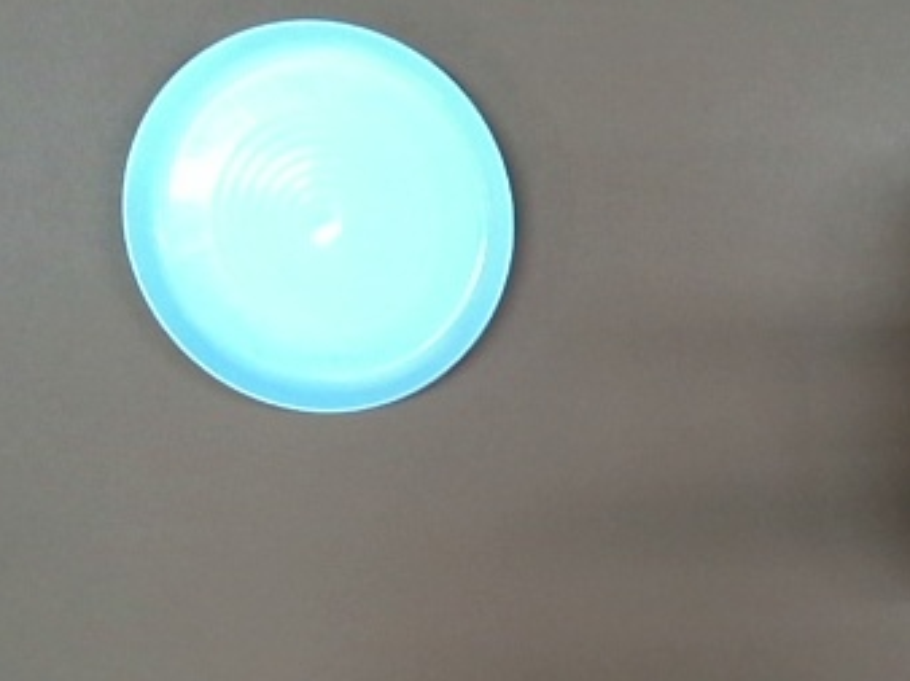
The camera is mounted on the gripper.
The light blue plate at (316, 187) measures 19 cm across.
